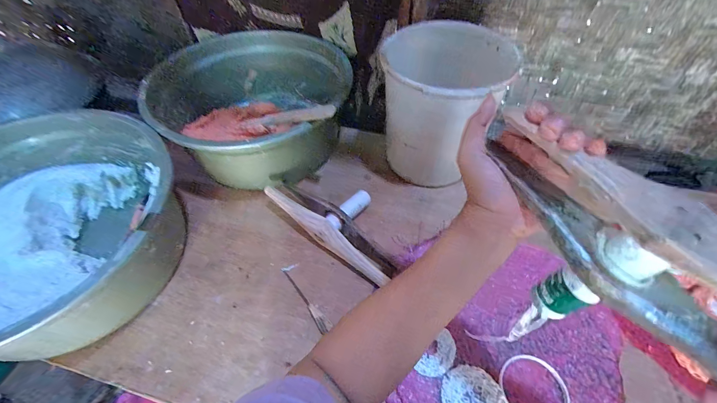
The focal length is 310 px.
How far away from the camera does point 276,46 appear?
2.641 ft

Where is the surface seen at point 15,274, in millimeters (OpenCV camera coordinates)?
(-492, 104, 444)

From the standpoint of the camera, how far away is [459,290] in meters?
0.288

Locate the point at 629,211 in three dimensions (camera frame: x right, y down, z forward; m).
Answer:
(0.170, 0.007, 0.194)

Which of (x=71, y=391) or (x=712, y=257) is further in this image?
(x=71, y=391)

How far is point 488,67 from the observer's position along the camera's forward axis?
24.01 inches

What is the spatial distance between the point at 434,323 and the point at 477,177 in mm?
141

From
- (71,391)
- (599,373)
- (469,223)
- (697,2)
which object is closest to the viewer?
(469,223)

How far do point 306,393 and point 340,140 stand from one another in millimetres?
584

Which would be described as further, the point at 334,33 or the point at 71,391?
the point at 71,391

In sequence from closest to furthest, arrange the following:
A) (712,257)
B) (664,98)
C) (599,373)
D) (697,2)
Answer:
(712,257)
(599,373)
(697,2)
(664,98)

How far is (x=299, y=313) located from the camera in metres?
0.513

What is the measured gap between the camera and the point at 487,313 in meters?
0.502

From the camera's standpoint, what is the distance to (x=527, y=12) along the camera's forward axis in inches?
26.05

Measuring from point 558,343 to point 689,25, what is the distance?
657mm

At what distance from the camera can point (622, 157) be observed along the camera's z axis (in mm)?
830

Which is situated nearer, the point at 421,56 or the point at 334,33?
the point at 421,56

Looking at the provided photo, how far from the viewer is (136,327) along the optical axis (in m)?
0.489

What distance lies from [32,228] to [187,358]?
1.181ft

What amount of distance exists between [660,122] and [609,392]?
26.47 inches

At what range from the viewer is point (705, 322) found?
8.09 inches

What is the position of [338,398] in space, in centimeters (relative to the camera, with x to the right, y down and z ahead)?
(-1.8, 17.6, 27.7)

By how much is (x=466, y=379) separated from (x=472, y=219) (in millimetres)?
295
